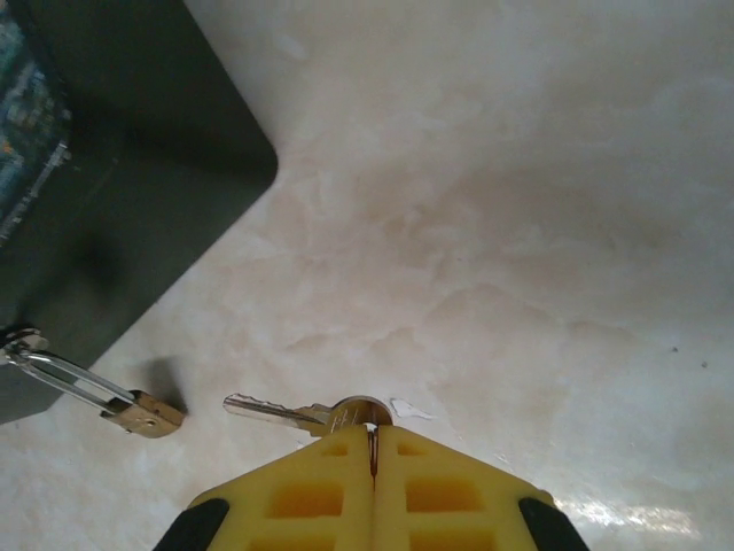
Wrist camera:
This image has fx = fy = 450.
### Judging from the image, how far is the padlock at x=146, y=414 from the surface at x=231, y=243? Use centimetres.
8.8 centimetres.

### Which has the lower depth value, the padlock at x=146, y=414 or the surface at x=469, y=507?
The surface at x=469, y=507.

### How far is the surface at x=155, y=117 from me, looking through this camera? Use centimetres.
13.0 centimetres.

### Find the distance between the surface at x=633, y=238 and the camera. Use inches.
5.1 inches.

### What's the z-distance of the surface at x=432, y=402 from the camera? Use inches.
6.4 inches.

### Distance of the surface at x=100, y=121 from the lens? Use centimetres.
11.4 centimetres.

